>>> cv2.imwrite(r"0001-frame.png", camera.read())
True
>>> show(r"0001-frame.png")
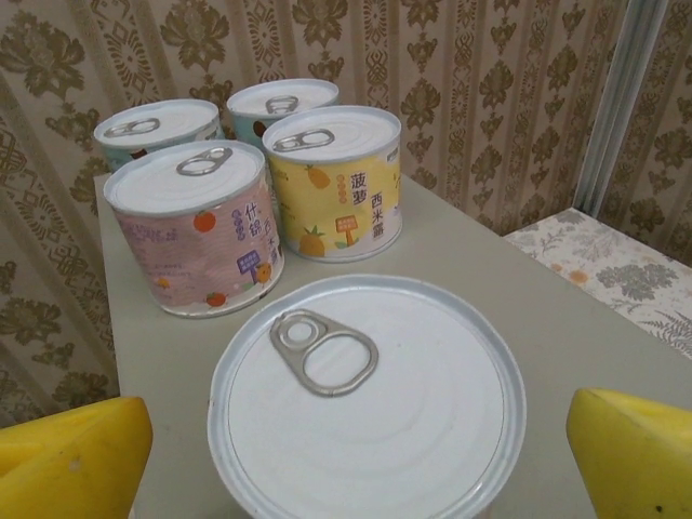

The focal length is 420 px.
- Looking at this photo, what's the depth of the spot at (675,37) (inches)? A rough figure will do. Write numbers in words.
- twenty-seven inches
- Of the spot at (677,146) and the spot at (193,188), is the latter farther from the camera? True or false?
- false
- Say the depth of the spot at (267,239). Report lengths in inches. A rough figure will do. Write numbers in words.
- eight inches
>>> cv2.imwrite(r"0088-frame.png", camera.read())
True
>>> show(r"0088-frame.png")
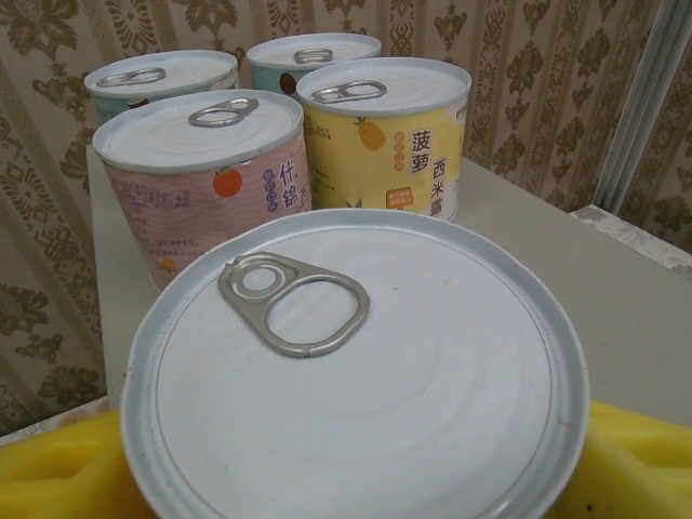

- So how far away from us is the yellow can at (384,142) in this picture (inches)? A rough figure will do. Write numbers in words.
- six inches
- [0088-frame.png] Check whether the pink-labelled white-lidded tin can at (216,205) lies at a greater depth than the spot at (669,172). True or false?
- false
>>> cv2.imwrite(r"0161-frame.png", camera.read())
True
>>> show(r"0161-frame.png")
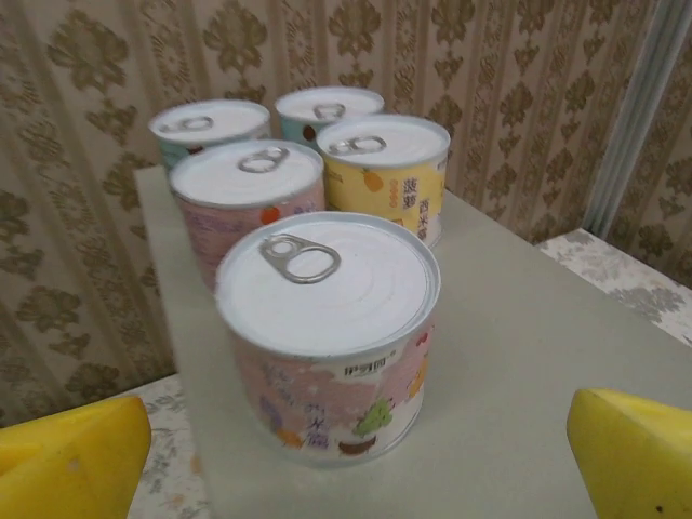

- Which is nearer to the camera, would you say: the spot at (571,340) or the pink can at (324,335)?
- the pink can at (324,335)
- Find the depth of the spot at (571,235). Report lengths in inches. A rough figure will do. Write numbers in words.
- thirty-five inches
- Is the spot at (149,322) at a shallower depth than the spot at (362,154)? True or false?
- false
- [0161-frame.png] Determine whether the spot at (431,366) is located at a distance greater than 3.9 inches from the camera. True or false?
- true
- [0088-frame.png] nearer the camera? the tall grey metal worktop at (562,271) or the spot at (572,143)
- the tall grey metal worktop at (562,271)
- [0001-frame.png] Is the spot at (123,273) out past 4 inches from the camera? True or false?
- true
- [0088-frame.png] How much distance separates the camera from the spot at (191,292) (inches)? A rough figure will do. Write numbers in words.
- four inches
